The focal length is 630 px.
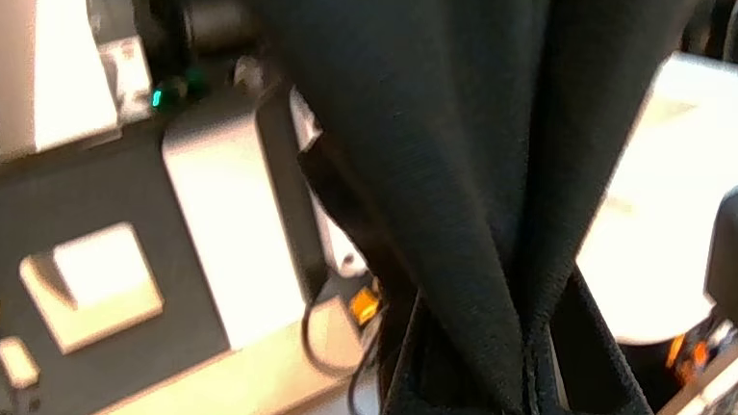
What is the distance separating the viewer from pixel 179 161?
0.327m

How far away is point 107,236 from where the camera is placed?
0.325m

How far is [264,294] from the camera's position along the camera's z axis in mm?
379

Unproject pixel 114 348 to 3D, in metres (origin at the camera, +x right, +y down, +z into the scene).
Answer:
(-0.134, 0.075, 0.345)

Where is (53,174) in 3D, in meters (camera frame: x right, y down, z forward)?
(-0.144, -0.015, 0.305)

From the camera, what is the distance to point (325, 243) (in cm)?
39.0

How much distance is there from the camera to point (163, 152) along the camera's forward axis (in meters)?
0.323

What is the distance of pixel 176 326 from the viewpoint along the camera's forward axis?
35.8 cm

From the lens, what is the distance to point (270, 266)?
0.376 meters

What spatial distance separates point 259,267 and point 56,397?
12.1 cm

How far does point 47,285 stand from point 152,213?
0.192 ft

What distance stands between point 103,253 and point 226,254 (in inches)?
2.43

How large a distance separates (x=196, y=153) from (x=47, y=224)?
7.5 centimetres

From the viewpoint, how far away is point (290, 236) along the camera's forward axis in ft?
1.228

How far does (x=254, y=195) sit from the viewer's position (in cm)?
35.4

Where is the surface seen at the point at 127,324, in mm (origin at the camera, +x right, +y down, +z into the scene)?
(-127, 62, 345)
